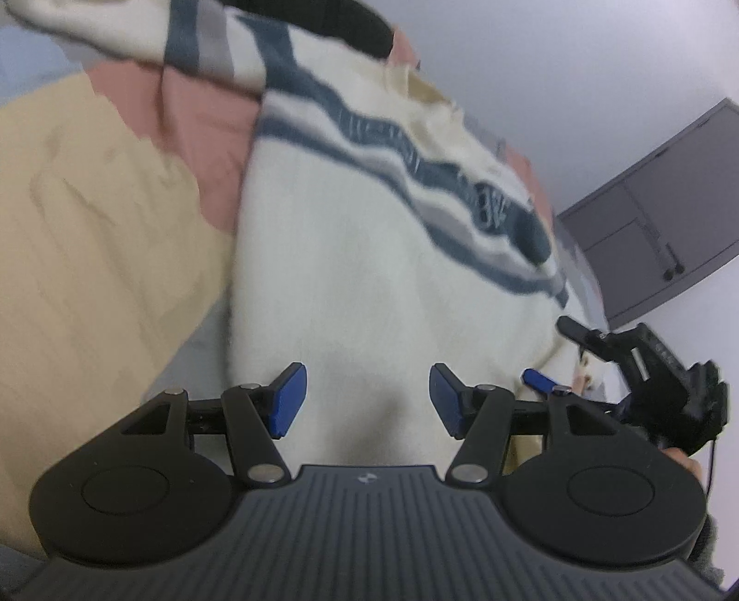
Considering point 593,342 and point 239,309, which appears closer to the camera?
point 239,309

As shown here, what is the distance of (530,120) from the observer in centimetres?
152.9

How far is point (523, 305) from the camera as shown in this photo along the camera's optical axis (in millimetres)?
409

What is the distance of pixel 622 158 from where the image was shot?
149.7 centimetres

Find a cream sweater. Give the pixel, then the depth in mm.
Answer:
[369, 258], 232 mm

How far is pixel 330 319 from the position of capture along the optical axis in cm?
19.6

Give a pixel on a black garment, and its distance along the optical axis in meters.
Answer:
(360, 23), 0.494 meters

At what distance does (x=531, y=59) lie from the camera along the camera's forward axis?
128.8cm

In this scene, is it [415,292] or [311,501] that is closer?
[311,501]

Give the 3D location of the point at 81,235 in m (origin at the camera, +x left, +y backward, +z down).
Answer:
(0.152, -0.132, -0.029)

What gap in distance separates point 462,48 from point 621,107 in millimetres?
929

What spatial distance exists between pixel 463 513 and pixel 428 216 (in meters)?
0.307

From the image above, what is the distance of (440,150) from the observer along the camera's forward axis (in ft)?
1.407

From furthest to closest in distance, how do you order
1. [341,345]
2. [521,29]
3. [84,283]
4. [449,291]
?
[521,29]
[449,291]
[341,345]
[84,283]

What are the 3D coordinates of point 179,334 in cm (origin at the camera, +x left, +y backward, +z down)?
(10.2, -16.2, 2.3)

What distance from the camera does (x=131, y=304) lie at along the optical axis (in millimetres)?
146

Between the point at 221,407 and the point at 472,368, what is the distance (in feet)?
0.755

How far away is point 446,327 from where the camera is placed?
27.0 cm

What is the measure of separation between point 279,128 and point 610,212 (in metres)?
1.918
